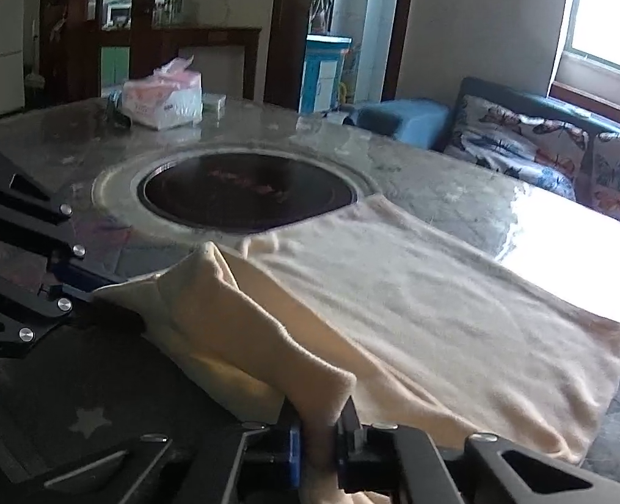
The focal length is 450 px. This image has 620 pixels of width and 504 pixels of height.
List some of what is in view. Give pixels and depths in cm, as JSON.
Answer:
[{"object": "cream garment", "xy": [438, 312], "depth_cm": 30.6}, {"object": "round inset", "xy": [249, 190], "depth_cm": 48.2}, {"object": "tissue pack", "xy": [163, 99], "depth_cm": 64.4}]

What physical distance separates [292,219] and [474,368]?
0.759ft

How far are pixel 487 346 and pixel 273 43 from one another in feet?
8.641

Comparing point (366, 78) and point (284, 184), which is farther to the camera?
point (366, 78)

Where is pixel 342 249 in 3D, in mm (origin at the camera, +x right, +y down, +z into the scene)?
(27, -2, 367)

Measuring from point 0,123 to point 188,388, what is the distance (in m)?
0.778

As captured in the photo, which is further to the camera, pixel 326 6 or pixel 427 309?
pixel 326 6

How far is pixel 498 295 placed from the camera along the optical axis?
333 mm

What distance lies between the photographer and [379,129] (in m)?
1.521

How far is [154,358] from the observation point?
0.791 ft

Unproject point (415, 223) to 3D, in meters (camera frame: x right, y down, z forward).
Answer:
(0.100, -0.028, 0.424)

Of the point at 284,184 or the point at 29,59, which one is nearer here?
the point at 284,184

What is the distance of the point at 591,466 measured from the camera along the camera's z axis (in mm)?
197

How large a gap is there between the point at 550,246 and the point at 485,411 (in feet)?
0.961

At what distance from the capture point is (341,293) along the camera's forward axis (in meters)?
0.314

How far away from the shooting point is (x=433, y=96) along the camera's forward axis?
2.160 metres

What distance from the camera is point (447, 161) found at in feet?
2.178

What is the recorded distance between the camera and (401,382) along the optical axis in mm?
234
